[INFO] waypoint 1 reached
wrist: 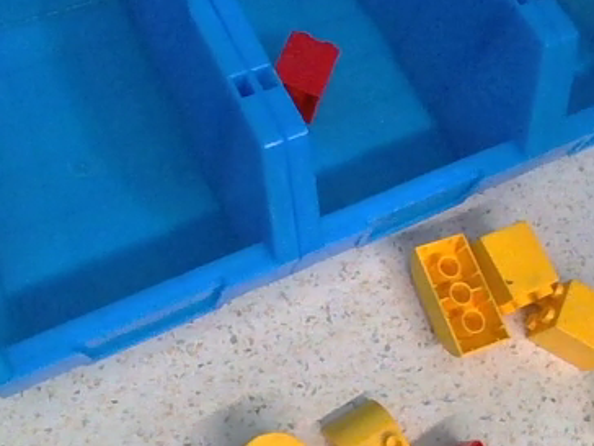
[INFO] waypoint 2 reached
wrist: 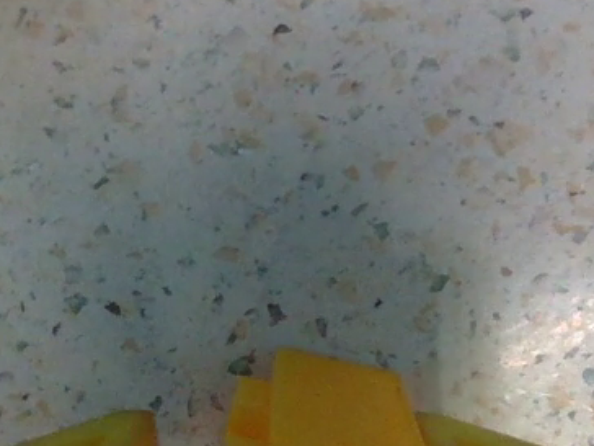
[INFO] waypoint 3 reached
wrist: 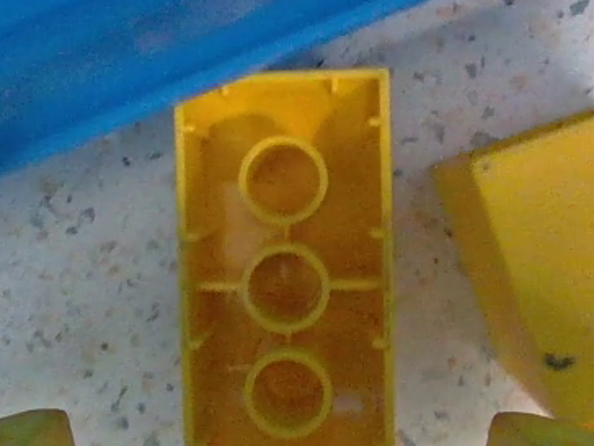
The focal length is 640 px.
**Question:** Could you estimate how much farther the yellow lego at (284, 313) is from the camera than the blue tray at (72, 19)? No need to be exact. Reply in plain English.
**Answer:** About 4 cm.

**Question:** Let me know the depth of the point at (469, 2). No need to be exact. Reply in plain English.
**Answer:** The depth is 11 cm.

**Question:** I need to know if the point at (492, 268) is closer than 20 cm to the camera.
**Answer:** Yes.

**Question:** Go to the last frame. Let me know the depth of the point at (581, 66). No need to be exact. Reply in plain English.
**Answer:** Estimated at 11 cm.

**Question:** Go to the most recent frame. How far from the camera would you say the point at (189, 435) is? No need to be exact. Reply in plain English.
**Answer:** It's about 10 cm away.

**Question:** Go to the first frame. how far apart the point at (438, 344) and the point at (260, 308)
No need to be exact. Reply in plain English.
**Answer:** Estimated: 10 cm.

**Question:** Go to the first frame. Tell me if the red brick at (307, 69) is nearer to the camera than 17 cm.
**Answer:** No.

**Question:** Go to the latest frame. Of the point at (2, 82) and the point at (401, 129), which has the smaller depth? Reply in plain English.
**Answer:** I'd say the point at (2, 82).

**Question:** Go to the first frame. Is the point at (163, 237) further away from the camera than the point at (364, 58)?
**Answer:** No.

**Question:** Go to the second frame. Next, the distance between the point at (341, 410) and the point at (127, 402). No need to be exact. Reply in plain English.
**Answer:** Straight line: 4 cm.

